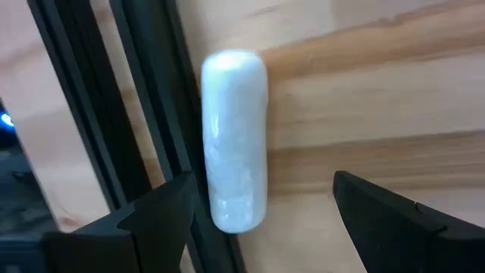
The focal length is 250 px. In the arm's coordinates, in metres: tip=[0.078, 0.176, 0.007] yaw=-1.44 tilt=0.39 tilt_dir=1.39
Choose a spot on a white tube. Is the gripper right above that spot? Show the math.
White tube: at (235, 140)
Where the gripper would land: (278, 167)
Gap right in the picture: about -0.016 m
Gap up in the picture: about 0.017 m
Picture right, in the arm's axes = (cos(yaw), sin(yaw)) = (cos(-1.44), sin(-1.44)) = (0.130, -0.991)
Picture up, in the arm's axes = (-sin(yaw), cos(yaw)) = (0.991, 0.130)
Move = gap right * picture right + gap up * picture up = -0.016 * (0.130, -0.991) + 0.017 * (0.991, 0.130) = (0.015, 0.018) m
Target = tip + move = (0.078, 0.176) + (0.015, 0.018) = (0.093, 0.194) m
Distance to move = sqrt(0.015^2 + 0.018^2) = 0.023 m
Lined up (within 0.02 m)? 0.023 >= 0.02, so no
